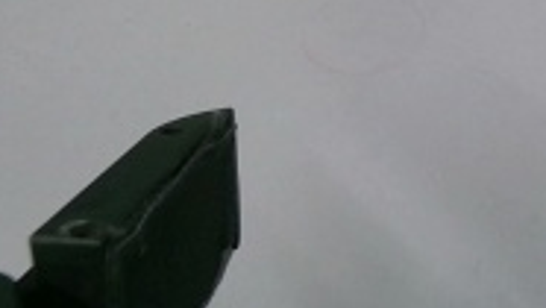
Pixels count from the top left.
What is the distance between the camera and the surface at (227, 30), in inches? 8.4 in
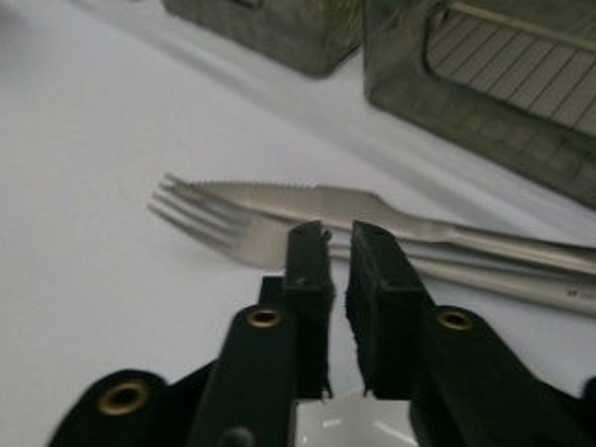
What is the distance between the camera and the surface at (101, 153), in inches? 8.4 in
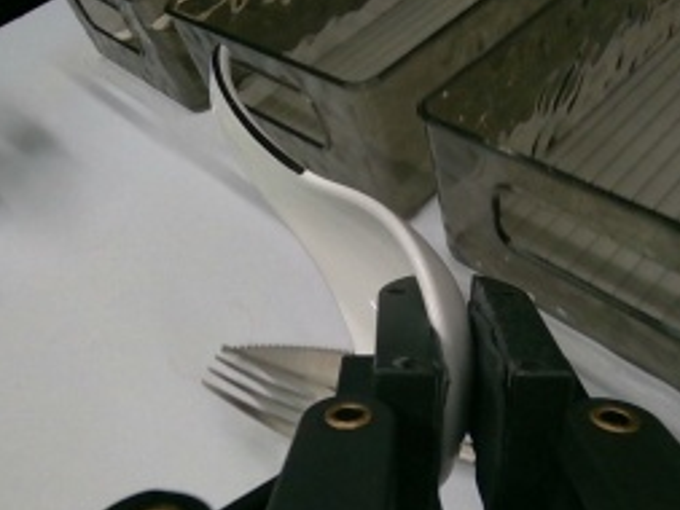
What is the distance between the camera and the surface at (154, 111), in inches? 15.6 in
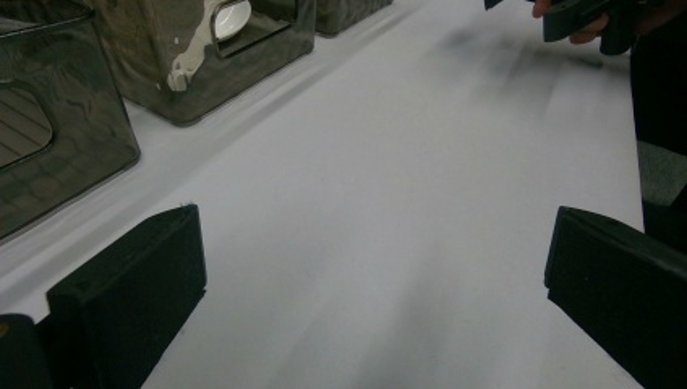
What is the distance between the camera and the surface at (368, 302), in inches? 6.1 in
